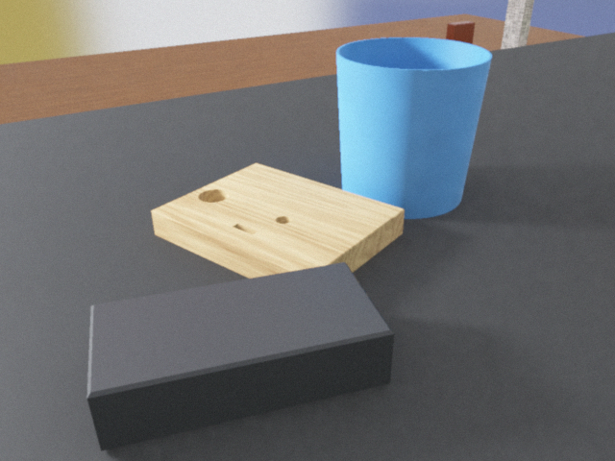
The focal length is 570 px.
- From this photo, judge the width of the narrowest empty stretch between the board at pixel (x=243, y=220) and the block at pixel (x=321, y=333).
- About 0.8 cm.
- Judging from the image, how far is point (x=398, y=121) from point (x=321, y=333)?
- About 15.7 cm.
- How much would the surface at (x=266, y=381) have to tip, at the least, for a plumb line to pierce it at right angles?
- About 90°.
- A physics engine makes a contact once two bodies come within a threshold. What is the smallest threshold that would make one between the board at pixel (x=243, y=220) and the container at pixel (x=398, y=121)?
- About 1.0 cm.
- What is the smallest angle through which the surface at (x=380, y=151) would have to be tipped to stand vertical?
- About 4°.
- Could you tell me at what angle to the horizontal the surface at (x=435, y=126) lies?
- About 86°.
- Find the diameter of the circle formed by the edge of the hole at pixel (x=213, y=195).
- About 1.9 cm.
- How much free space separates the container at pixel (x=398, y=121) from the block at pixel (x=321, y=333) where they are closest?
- About 10.1 cm.
